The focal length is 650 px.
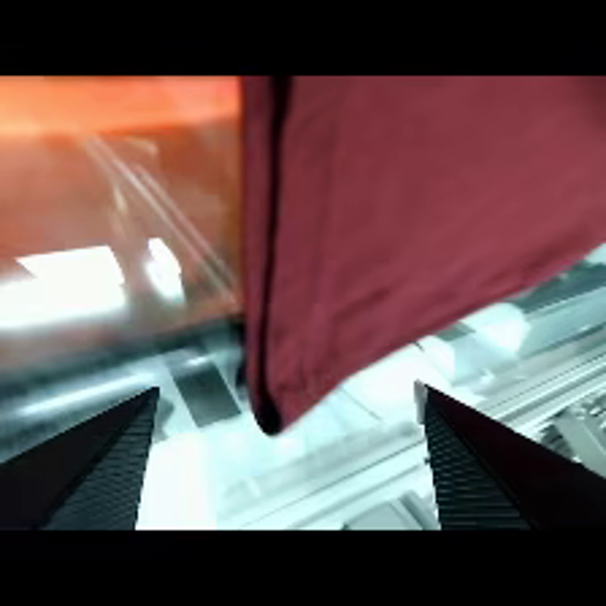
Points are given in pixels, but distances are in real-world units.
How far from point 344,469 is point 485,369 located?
0.09 m

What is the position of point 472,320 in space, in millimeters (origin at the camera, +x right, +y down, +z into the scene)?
(88, 3, 303)

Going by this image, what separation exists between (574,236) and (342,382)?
0.14 m

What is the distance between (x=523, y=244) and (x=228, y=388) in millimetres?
153

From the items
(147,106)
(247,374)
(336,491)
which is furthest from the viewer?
(336,491)

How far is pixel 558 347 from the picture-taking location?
378 mm

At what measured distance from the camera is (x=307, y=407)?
27.2 cm

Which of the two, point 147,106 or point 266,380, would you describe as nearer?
point 147,106

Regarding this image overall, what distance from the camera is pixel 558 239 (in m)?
0.31

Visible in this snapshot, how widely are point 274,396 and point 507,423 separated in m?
0.20

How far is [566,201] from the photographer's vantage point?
291 mm

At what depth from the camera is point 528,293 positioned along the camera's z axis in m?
0.32

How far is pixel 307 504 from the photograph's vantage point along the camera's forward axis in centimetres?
31.9

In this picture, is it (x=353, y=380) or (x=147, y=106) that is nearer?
(x=147, y=106)

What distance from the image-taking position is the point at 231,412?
0.24 meters

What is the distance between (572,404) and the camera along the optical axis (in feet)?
1.42

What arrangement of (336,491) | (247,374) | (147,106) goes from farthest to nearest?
(336,491), (247,374), (147,106)

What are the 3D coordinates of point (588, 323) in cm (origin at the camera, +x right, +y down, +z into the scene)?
(17.9, 0.6, 38.0)

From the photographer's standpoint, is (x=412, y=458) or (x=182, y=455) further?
(x=412, y=458)

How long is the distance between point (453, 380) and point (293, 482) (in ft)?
0.32

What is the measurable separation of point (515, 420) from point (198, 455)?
233mm

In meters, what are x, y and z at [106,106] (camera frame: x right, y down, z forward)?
(-0.042, -0.050, 0.156)

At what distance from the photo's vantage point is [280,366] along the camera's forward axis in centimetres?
24.5
